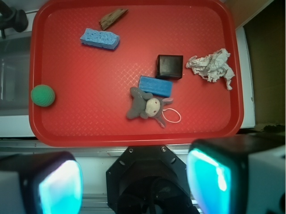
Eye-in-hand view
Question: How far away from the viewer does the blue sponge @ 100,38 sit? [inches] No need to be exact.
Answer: 10

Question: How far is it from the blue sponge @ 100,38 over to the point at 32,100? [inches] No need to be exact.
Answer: 6

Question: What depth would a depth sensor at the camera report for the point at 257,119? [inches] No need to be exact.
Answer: 11

